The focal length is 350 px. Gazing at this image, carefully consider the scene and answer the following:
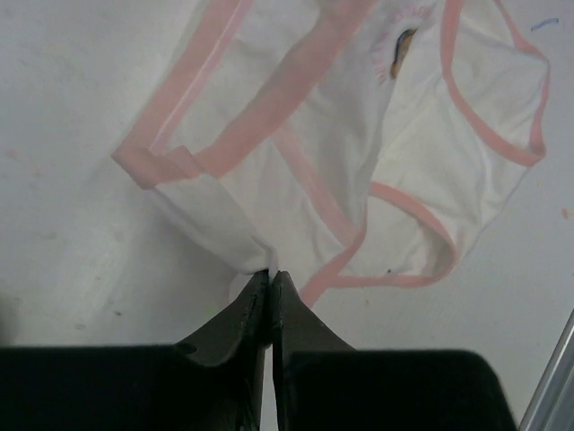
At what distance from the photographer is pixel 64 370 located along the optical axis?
0.105ft

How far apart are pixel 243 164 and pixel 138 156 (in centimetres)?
5.2

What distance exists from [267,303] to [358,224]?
0.10 m

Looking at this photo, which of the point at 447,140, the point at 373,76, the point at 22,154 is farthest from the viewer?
the point at 447,140

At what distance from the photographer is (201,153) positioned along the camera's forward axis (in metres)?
0.18

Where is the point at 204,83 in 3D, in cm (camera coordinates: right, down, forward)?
(-4.5, -6.8, 17.7)

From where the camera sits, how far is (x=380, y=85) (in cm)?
19.1

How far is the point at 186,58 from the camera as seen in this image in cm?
17.3

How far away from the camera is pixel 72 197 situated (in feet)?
0.54

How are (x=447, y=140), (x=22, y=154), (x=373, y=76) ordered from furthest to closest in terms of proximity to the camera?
(x=447, y=140) > (x=373, y=76) > (x=22, y=154)

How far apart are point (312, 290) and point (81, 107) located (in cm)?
15.0

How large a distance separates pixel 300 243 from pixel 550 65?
0.21 metres

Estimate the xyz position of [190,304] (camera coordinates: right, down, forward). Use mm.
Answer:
(-54, 46, 184)

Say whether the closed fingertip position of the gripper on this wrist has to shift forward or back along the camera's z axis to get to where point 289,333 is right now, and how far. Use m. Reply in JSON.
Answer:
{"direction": "back", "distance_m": 0.065}

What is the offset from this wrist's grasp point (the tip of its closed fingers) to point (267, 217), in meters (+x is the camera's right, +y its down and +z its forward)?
(-0.005, -0.025, 0.041)

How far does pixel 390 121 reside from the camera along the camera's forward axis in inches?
8.05

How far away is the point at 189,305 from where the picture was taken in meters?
0.18

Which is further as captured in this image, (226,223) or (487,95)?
(487,95)

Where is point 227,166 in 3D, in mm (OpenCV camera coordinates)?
(-34, -27, 184)

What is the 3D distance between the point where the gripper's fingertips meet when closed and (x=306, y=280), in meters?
0.05

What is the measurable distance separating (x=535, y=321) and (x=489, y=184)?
0.363 feet

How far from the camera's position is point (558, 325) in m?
0.26

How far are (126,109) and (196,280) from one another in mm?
92

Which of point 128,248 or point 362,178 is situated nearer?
point 128,248

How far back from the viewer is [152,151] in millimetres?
173

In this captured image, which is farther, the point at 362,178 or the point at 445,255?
the point at 445,255

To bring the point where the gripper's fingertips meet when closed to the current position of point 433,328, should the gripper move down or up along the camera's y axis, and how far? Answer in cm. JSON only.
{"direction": "down", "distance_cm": 4.7}
